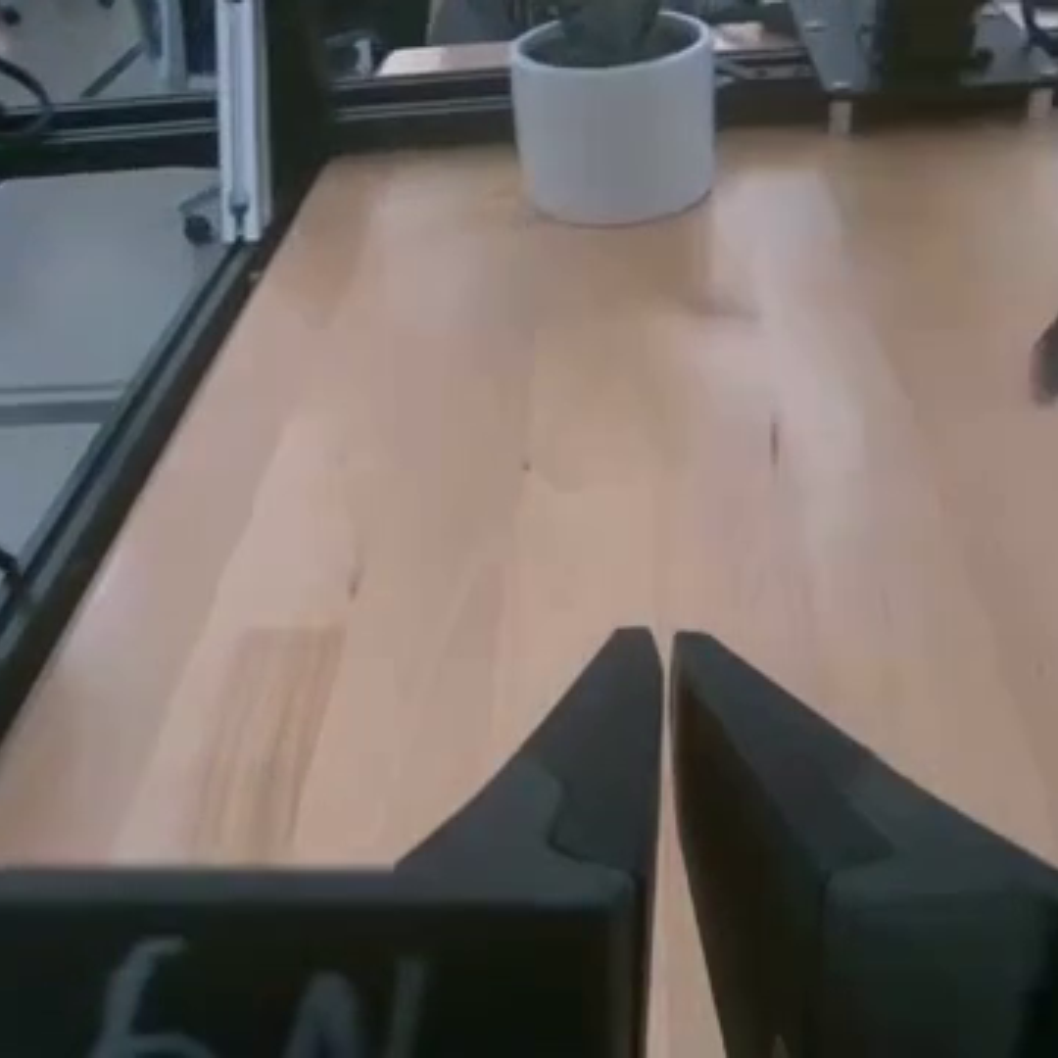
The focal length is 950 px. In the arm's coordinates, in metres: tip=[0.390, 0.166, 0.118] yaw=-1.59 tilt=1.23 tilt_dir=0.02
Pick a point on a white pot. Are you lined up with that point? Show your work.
White pot: at (612, 121)
Spot straight below the gripper: below the picture
Gap right in the picture ≈ -0.002 m
Gap up in the picture ≈ 0.393 m
Picture right, in the arm's axes = (cos(yaw), sin(yaw)) = (cos(-1.59), sin(-1.59)) = (-0.019, -1.000)
Picture up, in the arm's axes = (-sin(yaw), cos(yaw)) = (1.000, -0.019)
Move = gap right × picture right + gap up × picture up = -0.002 × (-0.019, -1.000) + 0.393 × (1.000, -0.019) = (0.393, -0.005) m
Goal = tip + move = (0.390, 0.166) + (0.393, -0.005) = (0.783, 0.161) m
Distance to move = √(0.393² + (-0.005)²) = 0.393 m
Lined up (within 0.02 m)? 0.393 ≥ 0.02, so no
